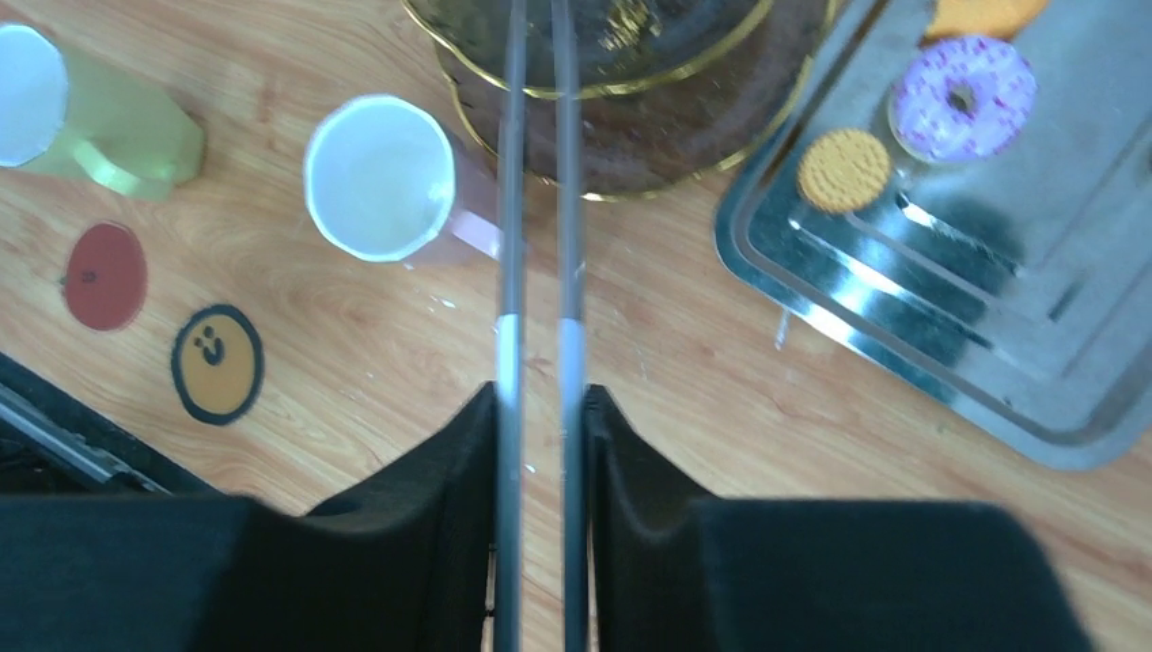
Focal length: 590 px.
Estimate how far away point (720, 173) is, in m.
0.368
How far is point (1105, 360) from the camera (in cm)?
32.5
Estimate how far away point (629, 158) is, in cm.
36.3
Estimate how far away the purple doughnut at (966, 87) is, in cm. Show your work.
True size ≈ 6.6 cm
Opposite edges: (915, 59), (1010, 142)
Apparent size = √((1010 - 915)² + (142 - 59)²) = 126 px
Depth = focal length × true size / apparent size = 590 × 6.6 / 126 = 30.9 cm
